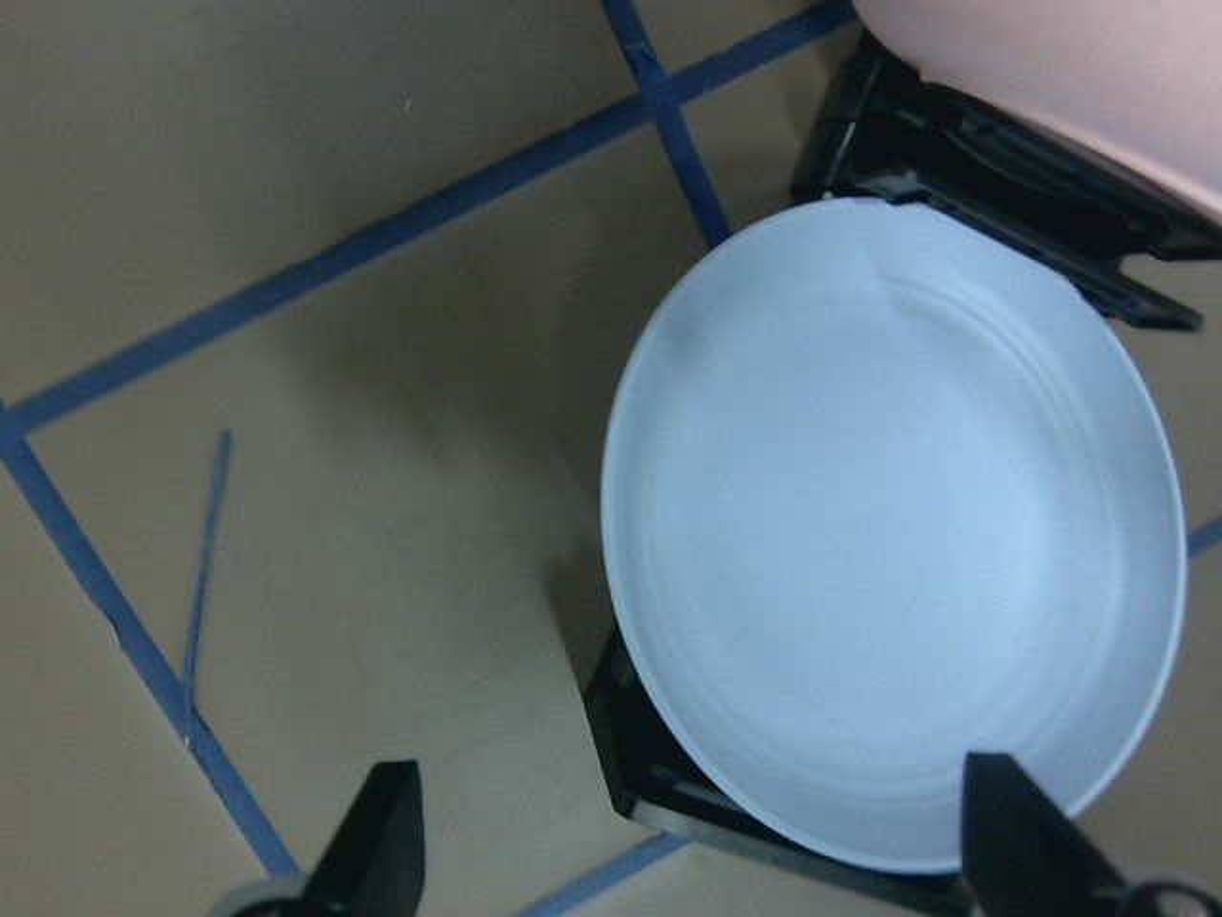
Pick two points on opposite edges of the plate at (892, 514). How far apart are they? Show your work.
True size ≈ 18.6 cm
Opposite edges: (630, 650), (1154, 408)
Size in pixels = √((1154 - 630)² + (650 - 408)²) = 577 px
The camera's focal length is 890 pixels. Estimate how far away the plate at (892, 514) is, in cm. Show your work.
Depth = focal length × true size / size in pixels = 890 × 18.6 / 577 = 28.7 cm
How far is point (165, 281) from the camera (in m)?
0.28
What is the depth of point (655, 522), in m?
0.29
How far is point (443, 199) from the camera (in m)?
0.29
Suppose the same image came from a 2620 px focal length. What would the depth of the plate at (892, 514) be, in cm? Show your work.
Depth = focal length × true size / size in pixels = 2620 × 18.6 / 577 = 84.5 cm
